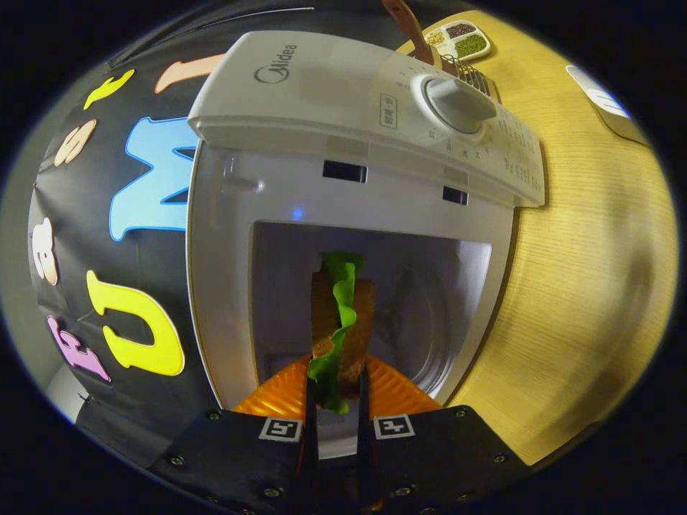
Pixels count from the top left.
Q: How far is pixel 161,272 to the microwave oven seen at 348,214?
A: 47.5 centimeters
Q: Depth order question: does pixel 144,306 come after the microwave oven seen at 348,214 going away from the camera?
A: yes
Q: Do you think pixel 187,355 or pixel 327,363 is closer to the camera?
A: pixel 327,363
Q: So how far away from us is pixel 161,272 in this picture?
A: 37.7 centimeters
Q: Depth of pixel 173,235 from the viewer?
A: 37.8 centimeters
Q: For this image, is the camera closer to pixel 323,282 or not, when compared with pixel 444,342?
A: yes
